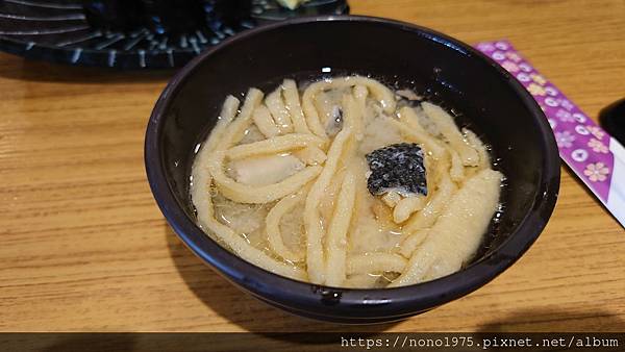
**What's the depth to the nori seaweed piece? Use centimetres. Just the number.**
22.6

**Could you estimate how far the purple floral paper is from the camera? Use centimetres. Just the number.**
27.7

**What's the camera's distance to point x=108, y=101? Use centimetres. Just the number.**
29.0

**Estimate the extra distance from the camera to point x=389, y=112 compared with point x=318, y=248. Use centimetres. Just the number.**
4.3

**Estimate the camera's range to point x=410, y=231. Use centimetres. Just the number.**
21.6

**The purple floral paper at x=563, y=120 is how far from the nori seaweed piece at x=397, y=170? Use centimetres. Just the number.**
8.2

